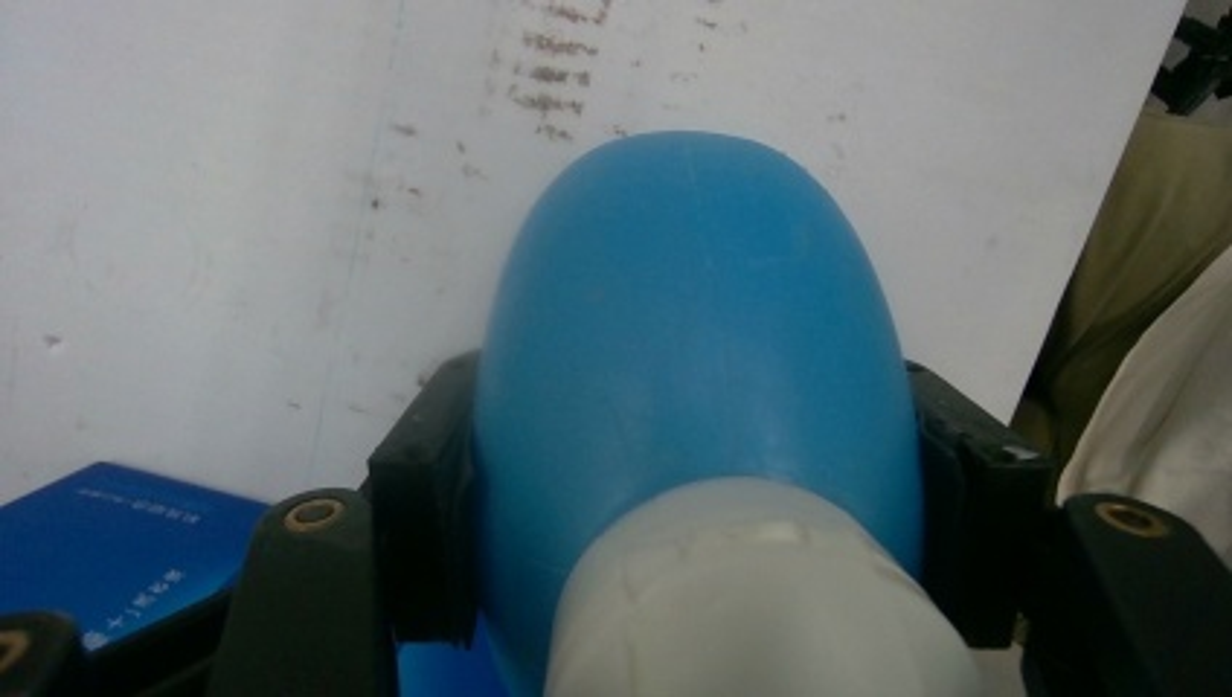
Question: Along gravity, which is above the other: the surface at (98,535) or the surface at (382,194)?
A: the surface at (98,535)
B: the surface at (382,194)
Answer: A: the surface at (98,535)

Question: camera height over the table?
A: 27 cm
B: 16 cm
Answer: A: 27 cm

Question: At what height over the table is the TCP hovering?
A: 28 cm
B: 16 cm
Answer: B: 16 cm

